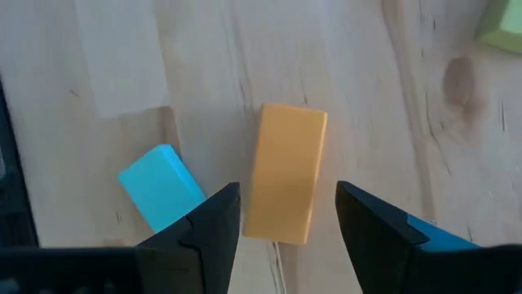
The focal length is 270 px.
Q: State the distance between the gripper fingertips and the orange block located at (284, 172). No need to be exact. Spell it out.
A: one centimetre
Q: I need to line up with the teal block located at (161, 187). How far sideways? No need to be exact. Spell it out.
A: six centimetres to the left
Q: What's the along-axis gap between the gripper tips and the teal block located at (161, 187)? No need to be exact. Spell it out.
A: two centimetres
